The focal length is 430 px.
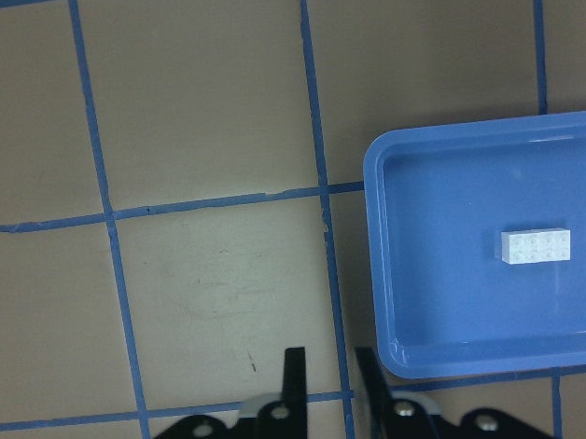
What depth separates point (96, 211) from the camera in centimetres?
48.3

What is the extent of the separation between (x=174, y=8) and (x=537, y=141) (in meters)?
0.409

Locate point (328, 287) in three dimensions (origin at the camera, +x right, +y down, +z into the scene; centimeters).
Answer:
(4.0, 7.7, 48.6)

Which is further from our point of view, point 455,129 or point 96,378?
point 96,378

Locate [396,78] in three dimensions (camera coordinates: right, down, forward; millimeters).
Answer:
(109, -149, 457)

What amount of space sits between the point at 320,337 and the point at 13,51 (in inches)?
18.06

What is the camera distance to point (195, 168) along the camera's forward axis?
0.474 m

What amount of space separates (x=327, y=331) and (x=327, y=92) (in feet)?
0.867

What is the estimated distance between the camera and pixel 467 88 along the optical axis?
456 millimetres

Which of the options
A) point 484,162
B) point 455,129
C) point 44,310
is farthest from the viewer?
point 44,310

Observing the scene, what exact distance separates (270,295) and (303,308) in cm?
4.1

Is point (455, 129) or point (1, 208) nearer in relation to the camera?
point (455, 129)

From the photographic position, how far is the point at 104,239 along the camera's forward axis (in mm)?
487

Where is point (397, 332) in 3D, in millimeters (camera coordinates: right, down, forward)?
(118, 127, 487)

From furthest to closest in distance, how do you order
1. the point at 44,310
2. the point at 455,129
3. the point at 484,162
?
the point at 44,310 > the point at 484,162 > the point at 455,129

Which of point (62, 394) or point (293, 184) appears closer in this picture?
point (293, 184)

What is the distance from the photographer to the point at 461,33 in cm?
45.0

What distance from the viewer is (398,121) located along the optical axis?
46.2 cm

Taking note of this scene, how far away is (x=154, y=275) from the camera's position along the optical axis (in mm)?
490

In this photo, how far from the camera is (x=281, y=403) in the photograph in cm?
11.6

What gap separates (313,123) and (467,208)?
0.191 metres

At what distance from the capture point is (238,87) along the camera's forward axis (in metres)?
0.462

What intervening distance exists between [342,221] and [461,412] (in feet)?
0.864
